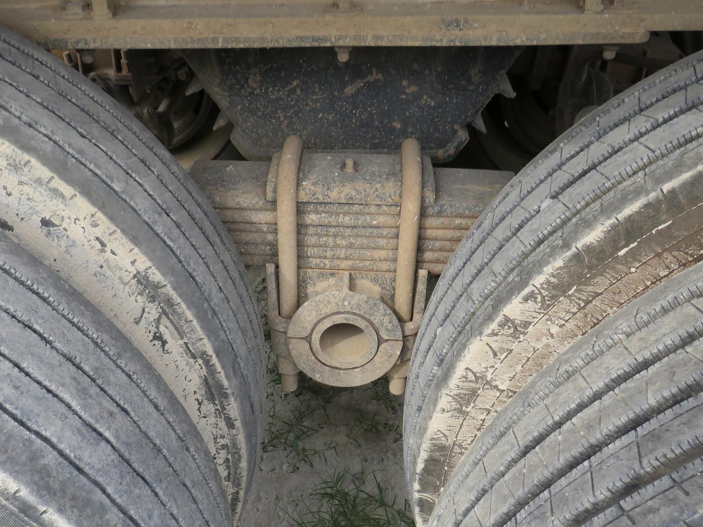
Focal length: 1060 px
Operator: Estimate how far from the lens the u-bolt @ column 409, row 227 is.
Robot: 1.52 m
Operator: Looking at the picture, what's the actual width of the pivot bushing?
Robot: 0.18 m
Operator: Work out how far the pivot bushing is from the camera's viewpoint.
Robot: 1.68 m
